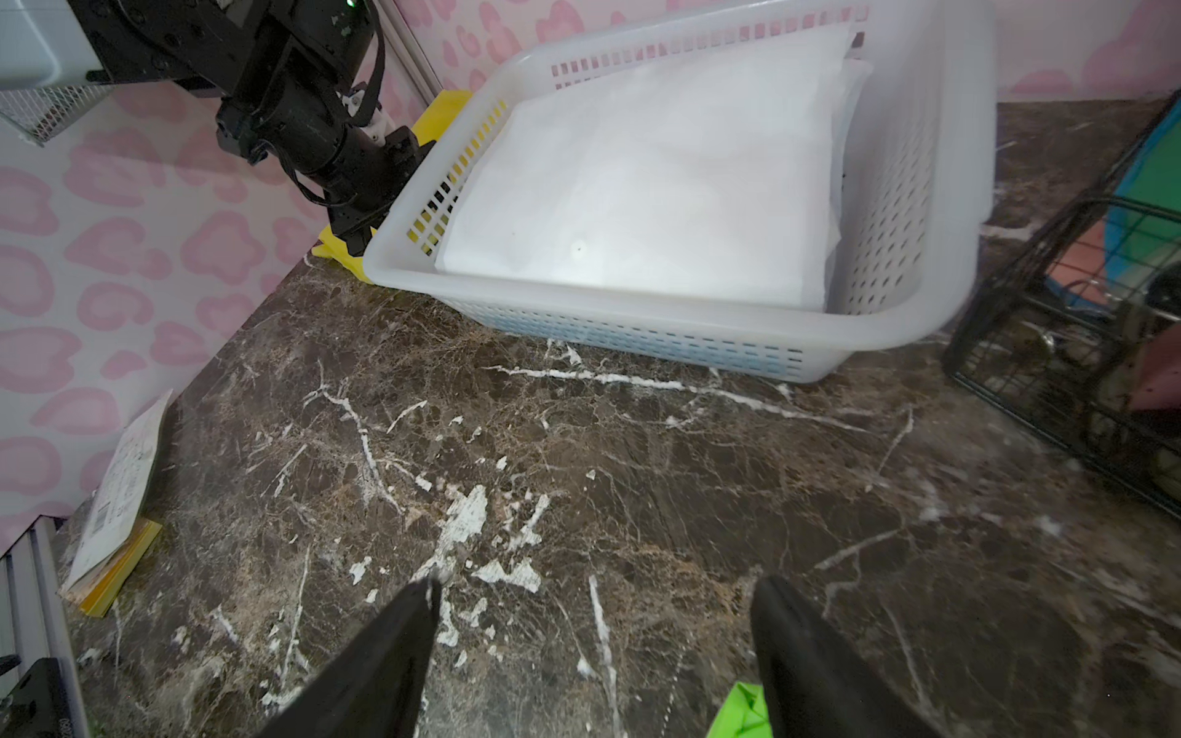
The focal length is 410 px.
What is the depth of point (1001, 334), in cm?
23.1
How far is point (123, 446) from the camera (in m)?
0.49
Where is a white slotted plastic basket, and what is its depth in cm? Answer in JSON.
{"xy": [920, 149], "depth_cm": 20.2}
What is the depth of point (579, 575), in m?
0.25
